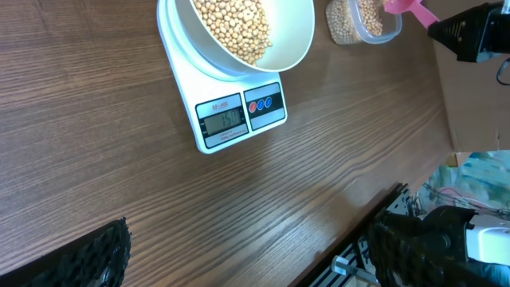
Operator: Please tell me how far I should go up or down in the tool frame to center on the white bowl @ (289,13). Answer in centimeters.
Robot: up by 7.8 cm
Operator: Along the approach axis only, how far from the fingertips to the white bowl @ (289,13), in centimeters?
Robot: 29.6 cm
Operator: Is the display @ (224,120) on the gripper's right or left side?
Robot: left
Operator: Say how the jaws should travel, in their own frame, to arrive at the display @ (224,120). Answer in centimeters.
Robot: left by 3.9 cm, down by 4.4 cm, forward by 23.4 cm
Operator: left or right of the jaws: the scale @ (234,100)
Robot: left
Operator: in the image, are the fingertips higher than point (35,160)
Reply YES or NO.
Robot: NO
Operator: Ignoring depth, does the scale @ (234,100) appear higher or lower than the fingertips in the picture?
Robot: higher
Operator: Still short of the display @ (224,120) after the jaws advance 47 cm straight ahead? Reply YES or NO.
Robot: NO
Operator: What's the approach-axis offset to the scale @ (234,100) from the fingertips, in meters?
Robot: 0.251 m
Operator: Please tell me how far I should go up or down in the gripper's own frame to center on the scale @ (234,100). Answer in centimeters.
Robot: down by 2.4 cm
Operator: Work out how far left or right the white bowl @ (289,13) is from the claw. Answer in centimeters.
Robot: right by 4.3 cm
